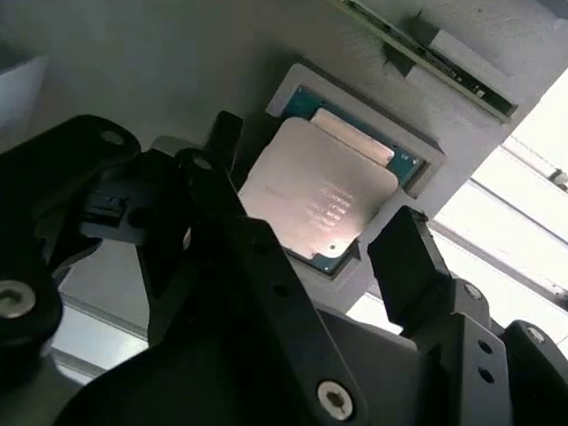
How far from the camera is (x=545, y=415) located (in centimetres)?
9.2

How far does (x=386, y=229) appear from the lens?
15.1 centimetres

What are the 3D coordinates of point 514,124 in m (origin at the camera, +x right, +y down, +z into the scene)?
(0.076, -0.029, 0.147)

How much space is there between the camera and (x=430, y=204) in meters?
0.163

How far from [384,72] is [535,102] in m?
0.051

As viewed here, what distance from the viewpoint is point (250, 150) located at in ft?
0.508

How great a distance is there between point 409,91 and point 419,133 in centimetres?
1.5

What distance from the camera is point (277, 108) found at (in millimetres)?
135

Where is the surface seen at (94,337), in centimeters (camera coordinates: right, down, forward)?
(-8.9, 5.8, 21.3)

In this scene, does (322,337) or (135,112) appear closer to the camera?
(322,337)

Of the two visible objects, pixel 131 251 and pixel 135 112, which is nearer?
pixel 135 112

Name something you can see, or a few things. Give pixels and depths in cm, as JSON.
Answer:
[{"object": "cpu", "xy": [322, 197], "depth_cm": 14.7}]

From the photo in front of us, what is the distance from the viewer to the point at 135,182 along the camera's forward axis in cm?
9.9

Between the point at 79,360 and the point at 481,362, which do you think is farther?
the point at 79,360

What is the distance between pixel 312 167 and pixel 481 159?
0.061 m

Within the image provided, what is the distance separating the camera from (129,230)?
0.102 m

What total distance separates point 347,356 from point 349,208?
0.075 metres

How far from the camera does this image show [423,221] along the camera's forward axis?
149 mm
